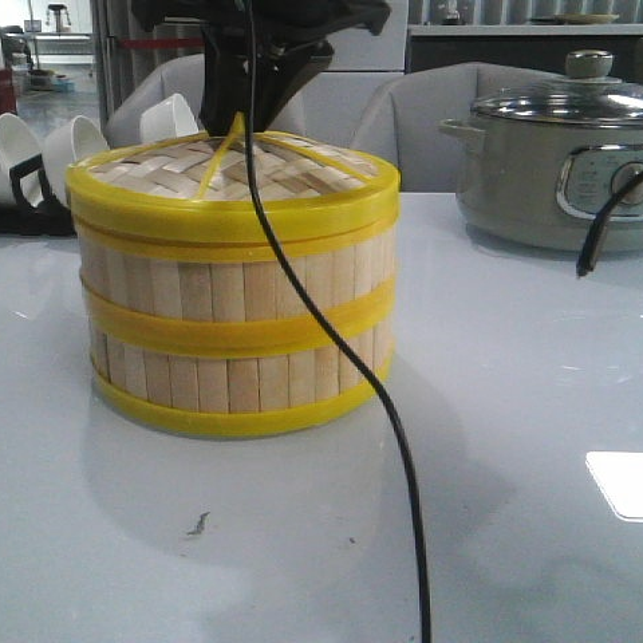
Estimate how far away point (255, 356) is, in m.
0.38
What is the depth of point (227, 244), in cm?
35.2
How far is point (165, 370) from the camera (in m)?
0.39
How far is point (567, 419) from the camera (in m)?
0.42
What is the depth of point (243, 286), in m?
0.36
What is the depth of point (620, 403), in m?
0.44
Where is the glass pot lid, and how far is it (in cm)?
(590, 93), 69.7 cm
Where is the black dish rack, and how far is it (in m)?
(59, 221), 0.759 m
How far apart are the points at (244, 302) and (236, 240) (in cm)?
3.6
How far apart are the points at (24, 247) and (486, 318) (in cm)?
51.8
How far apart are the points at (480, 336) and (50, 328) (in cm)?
35.5
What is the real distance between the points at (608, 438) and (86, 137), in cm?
66.7
